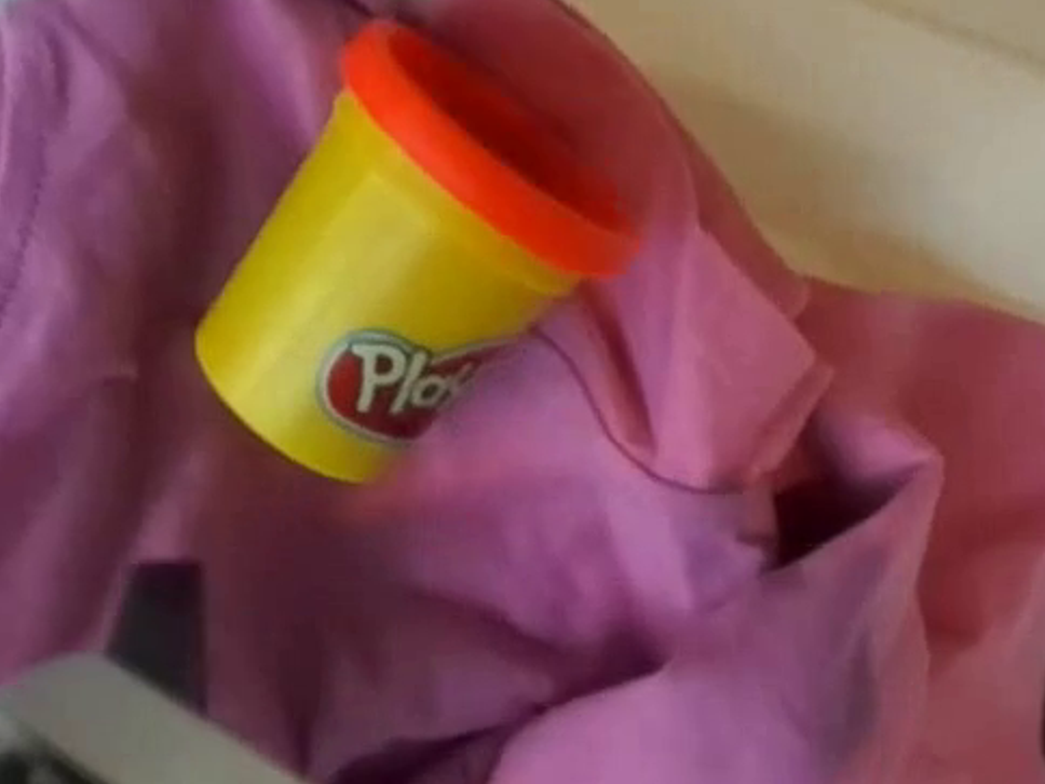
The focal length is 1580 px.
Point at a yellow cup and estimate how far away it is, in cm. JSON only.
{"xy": [439, 225], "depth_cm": 22.1}
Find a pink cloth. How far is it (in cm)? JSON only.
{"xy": [640, 653], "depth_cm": 26.3}
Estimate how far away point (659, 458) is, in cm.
25.5
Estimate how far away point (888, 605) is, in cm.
24.9
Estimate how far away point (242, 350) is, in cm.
23.8
